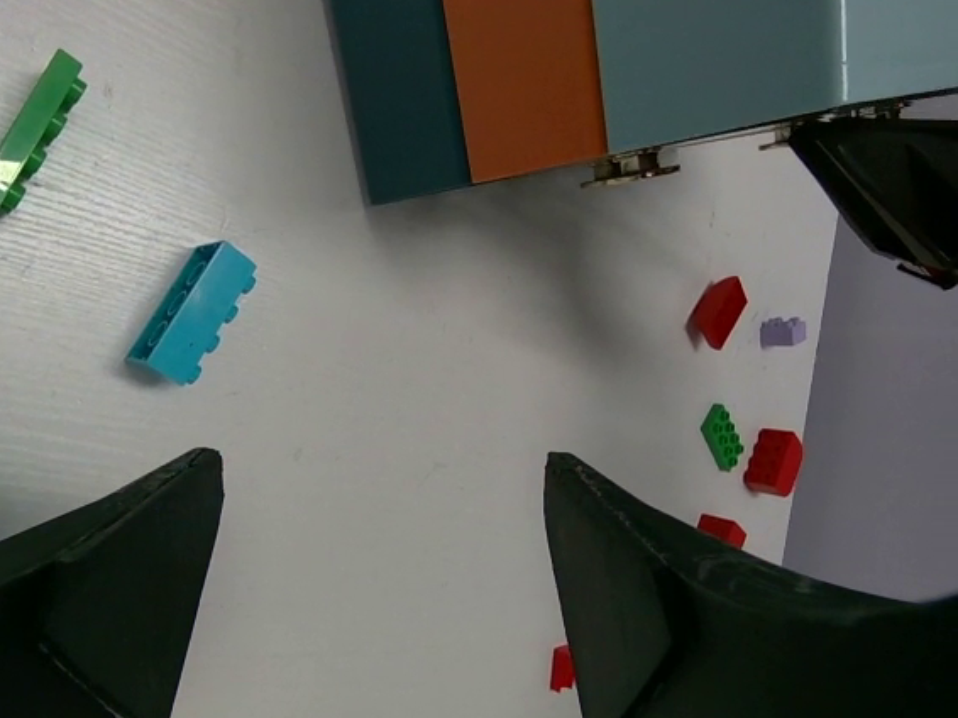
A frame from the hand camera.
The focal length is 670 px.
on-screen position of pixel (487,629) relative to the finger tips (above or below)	Below.
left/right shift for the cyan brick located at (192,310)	3.4 in to the left.
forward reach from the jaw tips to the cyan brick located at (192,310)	4.9 in.
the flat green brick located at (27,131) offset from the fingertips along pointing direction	5.8 in.
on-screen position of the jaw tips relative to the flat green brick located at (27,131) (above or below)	Below.
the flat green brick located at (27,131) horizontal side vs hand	Left.
